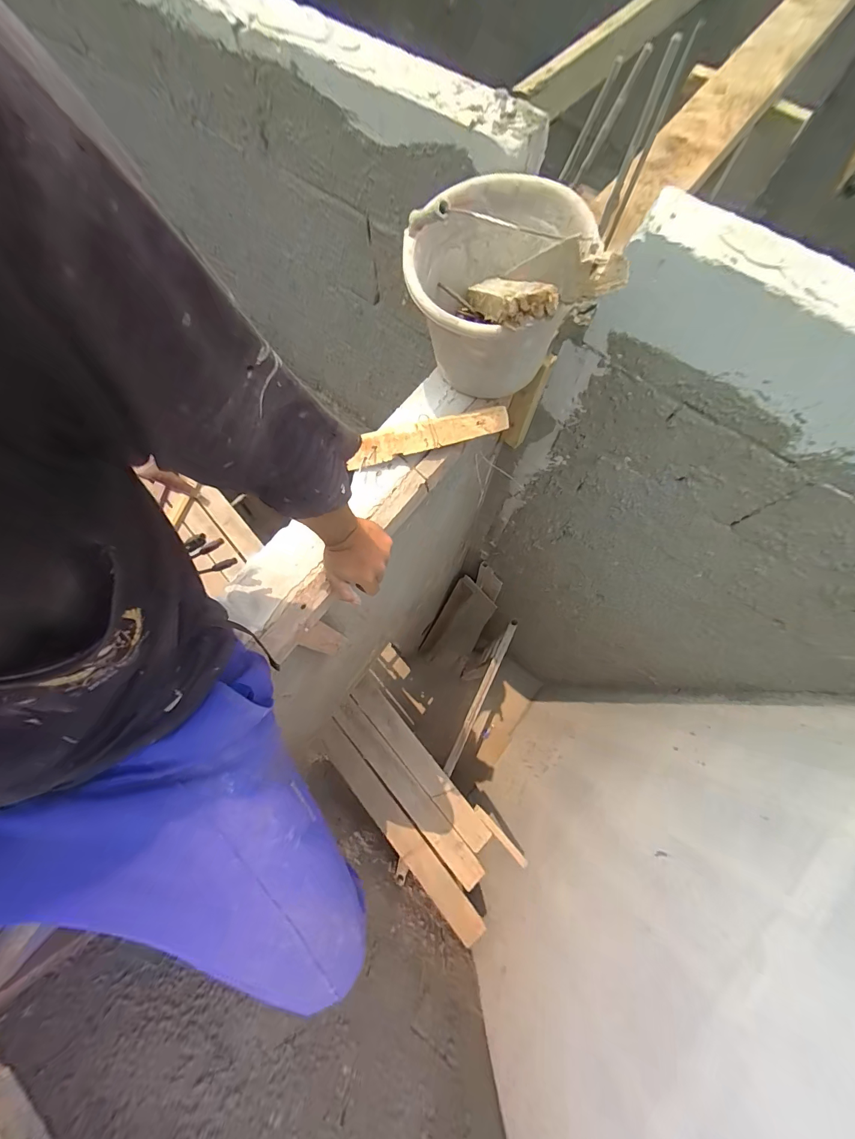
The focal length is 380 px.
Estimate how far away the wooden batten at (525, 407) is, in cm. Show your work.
Endpoints: (550, 354), (512, 449)
Physical size ≈ 24.7 cm
Size in pixels = √((550 - 512)² + (449 - 354)²) = 102 px
Depth = focal length × physical size / size in pixels = 380 × 24.7 / 102 = 92.0 cm
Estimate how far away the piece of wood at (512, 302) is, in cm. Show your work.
Endpoints: (466, 298), (558, 307)
Physical size ≈ 12.5 cm
Size in pixels = √((558 - 466)² + (307 - 298)²) = 92 px
Depth = focal length × physical size / size in pixels = 380 × 12.5 / 92 = 51.6 cm
